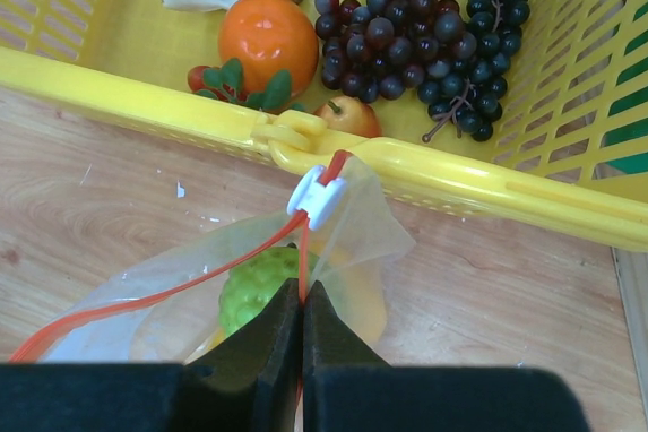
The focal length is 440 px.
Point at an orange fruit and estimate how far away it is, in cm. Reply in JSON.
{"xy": [266, 33], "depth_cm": 33.7}
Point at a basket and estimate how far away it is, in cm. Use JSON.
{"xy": [586, 157], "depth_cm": 21.6}
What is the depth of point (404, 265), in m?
0.377
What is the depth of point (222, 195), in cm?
39.6
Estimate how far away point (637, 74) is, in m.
0.195
